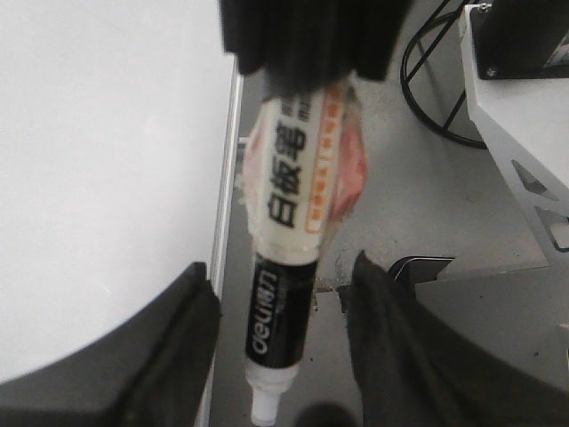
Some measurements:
From the camera's point of view, is point (518, 338) more than 0.3 meters away?
(1) Yes
(2) No
-> 1
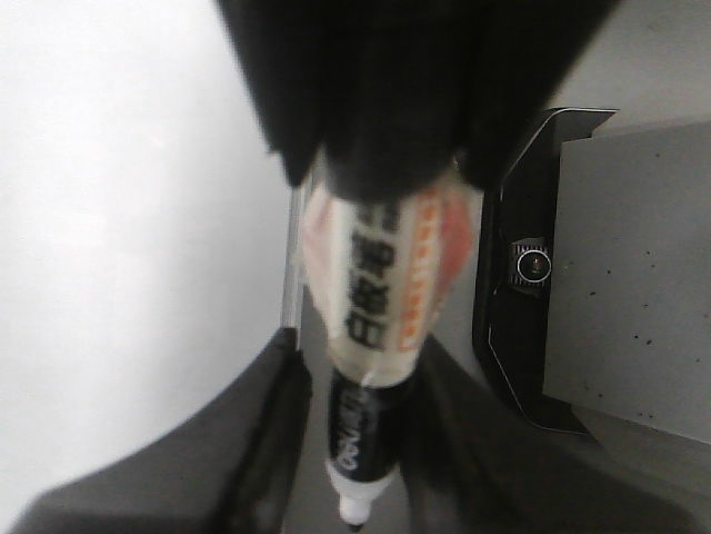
From the camera's point of view, is point (531, 292) more than 1.7 meters away?
(1) Yes
(2) No
-> 2
